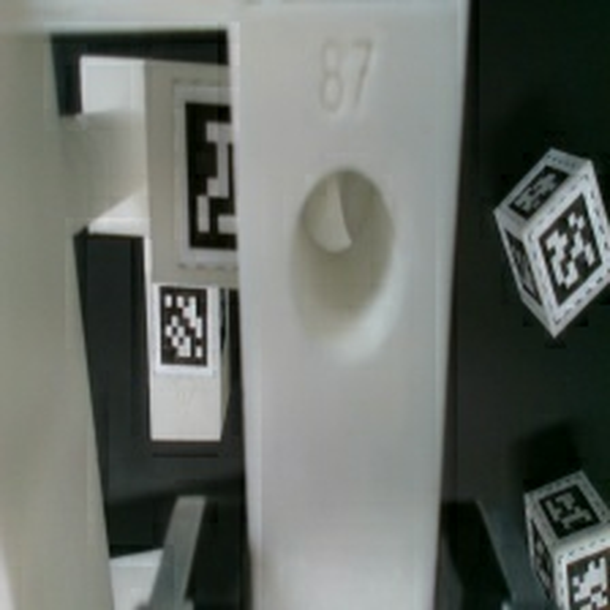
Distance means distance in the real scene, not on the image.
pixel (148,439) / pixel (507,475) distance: 18.8 cm.
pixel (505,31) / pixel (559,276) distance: 6.6 cm.
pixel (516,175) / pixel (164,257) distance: 16.5 cm.
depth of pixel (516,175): 20.2 cm.
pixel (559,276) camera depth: 17.9 cm.
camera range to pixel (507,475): 22.6 cm.
